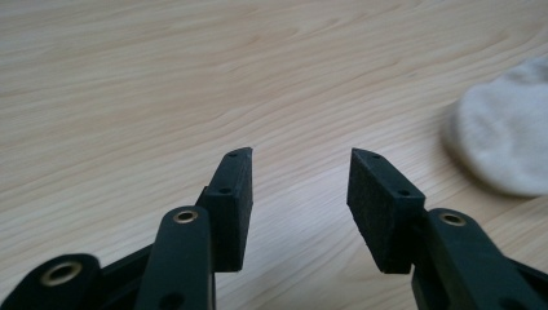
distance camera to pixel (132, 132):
0.187 meters.
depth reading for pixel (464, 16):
0.303 meters.
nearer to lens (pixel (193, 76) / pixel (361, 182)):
Pixel (361, 182).
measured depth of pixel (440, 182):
0.160 meters.
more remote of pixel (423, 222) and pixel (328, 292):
Pixel (328, 292).
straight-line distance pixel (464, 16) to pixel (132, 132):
0.351 meters.
